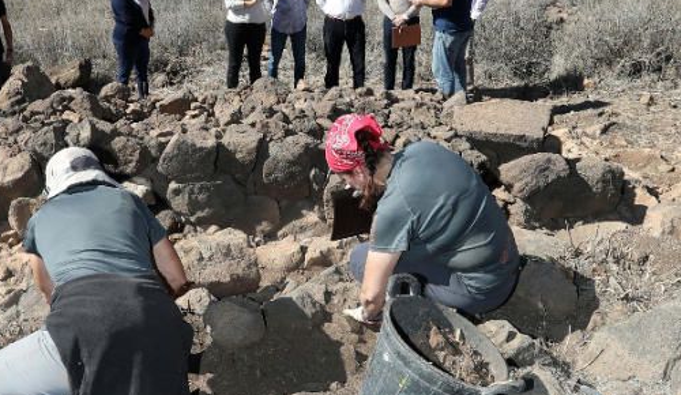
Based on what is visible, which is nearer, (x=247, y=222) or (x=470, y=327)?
(x=470, y=327)

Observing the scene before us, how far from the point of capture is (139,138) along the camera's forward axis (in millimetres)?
5242

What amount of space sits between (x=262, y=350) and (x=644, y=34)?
6.21 meters

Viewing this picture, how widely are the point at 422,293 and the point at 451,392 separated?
83 centimetres

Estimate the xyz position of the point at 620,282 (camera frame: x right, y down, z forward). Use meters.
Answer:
(1.39, 0.42, 4.11)

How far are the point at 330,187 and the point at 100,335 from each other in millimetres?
2374

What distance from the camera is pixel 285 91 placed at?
6.16 meters

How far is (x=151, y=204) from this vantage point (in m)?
5.01

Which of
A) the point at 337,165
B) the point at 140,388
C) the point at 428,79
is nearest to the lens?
the point at 140,388

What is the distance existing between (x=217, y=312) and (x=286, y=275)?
866mm

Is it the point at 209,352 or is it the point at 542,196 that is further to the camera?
the point at 542,196

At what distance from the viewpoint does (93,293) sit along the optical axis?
2.81m

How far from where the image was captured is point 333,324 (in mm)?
3791

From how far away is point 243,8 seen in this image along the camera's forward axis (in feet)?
23.2

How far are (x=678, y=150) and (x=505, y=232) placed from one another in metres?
3.36

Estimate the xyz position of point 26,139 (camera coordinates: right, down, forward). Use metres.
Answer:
(-2.04, -0.38, 5.21)

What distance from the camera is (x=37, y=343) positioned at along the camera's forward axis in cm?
289

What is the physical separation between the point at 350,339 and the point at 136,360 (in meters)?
1.24

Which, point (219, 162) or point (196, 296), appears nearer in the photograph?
point (196, 296)

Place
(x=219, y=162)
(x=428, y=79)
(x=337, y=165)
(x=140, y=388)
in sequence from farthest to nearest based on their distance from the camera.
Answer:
(x=428, y=79) > (x=219, y=162) > (x=337, y=165) > (x=140, y=388)

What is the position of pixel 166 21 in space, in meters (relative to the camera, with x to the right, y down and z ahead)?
(-2.27, -2.31, 10.57)

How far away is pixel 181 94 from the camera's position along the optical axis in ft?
19.9

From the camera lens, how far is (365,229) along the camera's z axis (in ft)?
14.4
